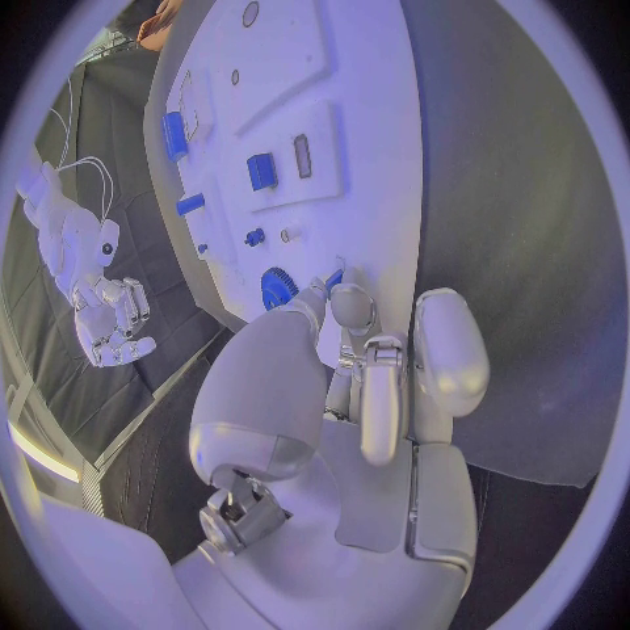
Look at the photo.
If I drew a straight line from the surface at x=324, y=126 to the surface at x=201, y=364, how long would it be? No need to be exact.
143 cm
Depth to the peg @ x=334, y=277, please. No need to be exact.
14 cm
